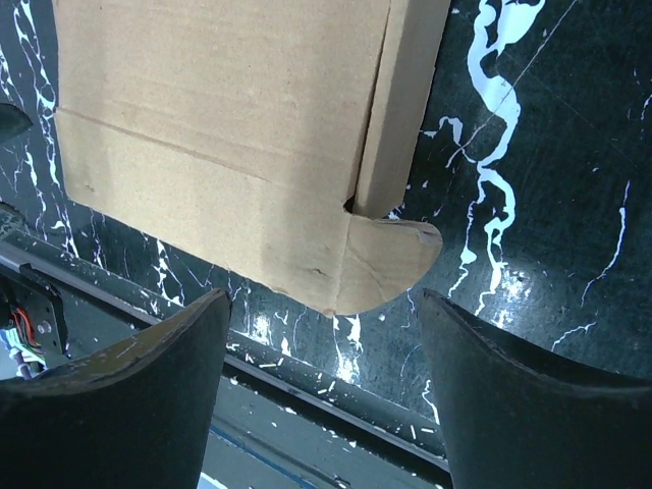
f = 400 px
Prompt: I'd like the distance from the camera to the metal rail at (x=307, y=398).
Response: About 28.8 centimeters

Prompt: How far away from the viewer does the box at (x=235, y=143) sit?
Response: About 15.9 centimeters

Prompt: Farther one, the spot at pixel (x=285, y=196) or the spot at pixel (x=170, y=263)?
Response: The spot at pixel (x=170, y=263)

